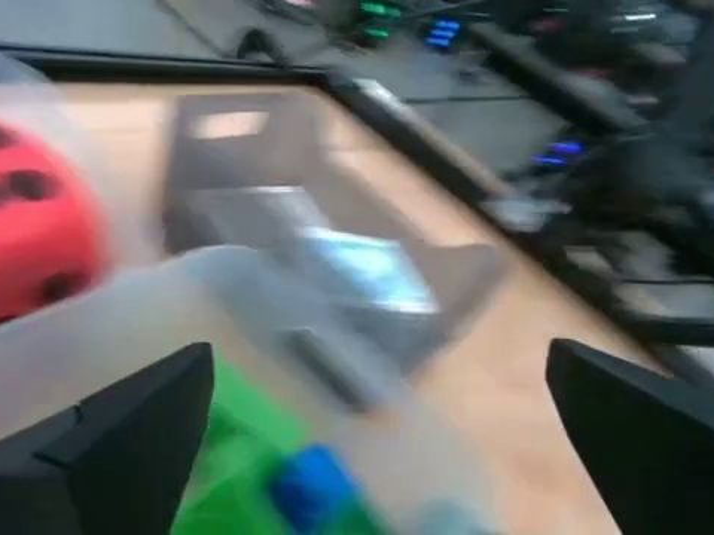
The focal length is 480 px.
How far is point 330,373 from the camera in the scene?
19.9 centimetres

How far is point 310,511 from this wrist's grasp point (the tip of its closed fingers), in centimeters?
10.6

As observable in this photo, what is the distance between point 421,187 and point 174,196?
0.348 meters

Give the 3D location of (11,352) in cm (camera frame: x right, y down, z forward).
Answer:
(-10.0, 2.5, 13.2)

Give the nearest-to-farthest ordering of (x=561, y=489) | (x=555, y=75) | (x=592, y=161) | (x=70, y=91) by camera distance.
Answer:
1. (x=561, y=489)
2. (x=70, y=91)
3. (x=592, y=161)
4. (x=555, y=75)

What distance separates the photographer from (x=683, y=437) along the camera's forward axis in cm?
7.2

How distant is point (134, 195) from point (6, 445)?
28.2cm

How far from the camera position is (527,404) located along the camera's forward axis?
36.2 cm

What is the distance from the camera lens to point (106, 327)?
0.525 feet

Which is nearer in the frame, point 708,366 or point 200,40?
point 708,366

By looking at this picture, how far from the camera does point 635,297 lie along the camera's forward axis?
57.6cm

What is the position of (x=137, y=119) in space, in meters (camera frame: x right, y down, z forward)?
(-0.177, -0.119, 0.378)

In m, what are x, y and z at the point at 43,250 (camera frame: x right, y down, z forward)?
(-0.103, -0.006, 0.152)

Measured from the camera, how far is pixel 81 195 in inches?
6.77

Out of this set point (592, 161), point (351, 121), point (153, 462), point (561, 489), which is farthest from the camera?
point (351, 121)

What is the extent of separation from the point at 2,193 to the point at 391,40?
481.1 cm

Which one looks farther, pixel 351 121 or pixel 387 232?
pixel 351 121

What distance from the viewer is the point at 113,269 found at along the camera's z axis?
0.619 feet

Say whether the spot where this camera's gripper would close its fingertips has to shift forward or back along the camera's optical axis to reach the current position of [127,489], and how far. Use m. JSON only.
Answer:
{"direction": "back", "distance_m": 0.040}

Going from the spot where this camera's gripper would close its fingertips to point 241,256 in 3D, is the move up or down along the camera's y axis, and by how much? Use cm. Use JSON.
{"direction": "up", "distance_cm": 2.5}

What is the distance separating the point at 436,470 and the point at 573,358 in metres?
0.103

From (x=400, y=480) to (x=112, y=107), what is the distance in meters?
0.351

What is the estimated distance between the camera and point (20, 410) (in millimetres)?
156

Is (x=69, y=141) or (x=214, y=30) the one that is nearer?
(x=69, y=141)

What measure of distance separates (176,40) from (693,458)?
3.108 metres

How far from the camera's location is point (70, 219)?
0.533 ft

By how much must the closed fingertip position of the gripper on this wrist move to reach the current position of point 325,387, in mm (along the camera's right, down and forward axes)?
(-18, 30, 93)
